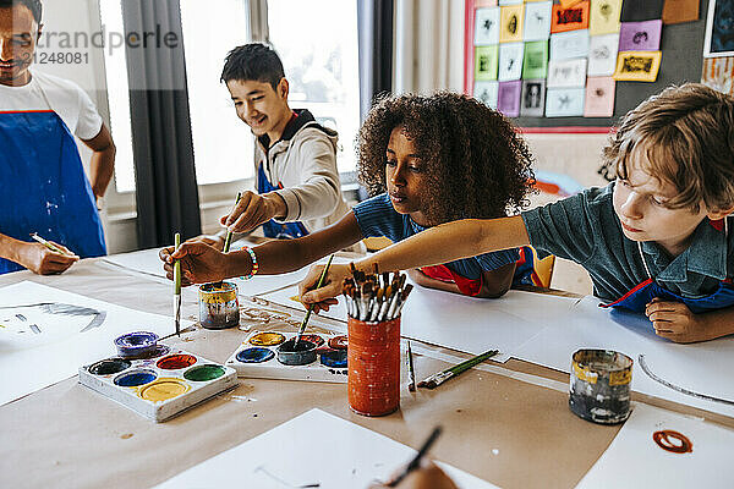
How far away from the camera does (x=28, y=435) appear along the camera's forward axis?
2.05 ft

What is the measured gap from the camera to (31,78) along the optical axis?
1483 mm

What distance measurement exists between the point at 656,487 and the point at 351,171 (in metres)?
2.29

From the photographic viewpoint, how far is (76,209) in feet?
5.35

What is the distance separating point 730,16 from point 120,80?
79.8 inches

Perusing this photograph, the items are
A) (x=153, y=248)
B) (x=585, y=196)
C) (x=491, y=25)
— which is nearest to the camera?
(x=585, y=196)

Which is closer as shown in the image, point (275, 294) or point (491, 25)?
point (275, 294)

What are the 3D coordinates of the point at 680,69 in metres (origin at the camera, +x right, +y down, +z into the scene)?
(1.14, -0.64, 2.09)

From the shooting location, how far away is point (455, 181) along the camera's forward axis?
1124 mm

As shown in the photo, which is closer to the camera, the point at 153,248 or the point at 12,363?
the point at 12,363

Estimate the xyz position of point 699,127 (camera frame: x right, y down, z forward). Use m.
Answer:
(0.44, -0.16, 0.77)

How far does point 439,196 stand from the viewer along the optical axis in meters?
1.11

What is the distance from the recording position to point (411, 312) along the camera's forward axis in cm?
105

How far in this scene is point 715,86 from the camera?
6.71ft

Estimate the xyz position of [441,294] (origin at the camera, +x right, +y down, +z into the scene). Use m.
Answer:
(0.15, 0.10, 1.16)

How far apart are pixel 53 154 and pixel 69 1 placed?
1.45 ft

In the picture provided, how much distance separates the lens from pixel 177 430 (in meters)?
0.64

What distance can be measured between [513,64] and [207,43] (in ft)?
4.19

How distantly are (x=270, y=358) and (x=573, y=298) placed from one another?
64 cm

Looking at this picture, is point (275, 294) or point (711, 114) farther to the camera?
point (275, 294)

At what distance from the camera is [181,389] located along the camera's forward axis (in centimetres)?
70

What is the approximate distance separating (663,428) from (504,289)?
51 centimetres

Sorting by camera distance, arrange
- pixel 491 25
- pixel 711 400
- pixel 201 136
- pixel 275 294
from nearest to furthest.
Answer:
pixel 711 400, pixel 275 294, pixel 201 136, pixel 491 25
